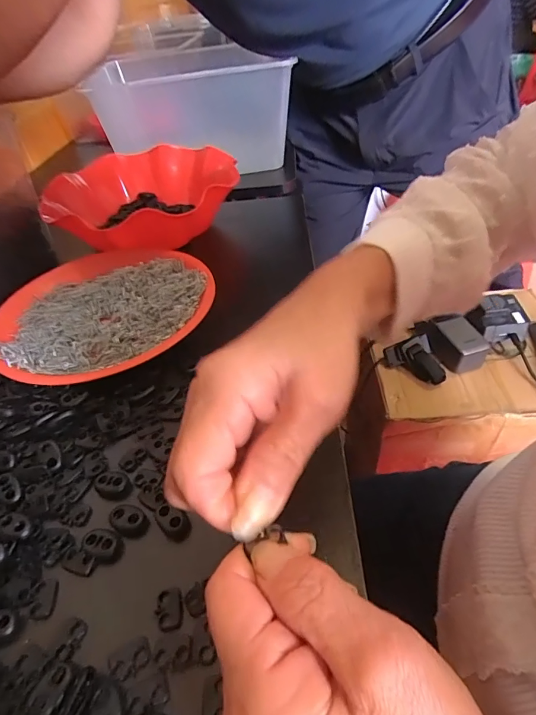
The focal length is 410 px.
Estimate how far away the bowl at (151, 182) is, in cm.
49.6
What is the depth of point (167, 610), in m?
0.202
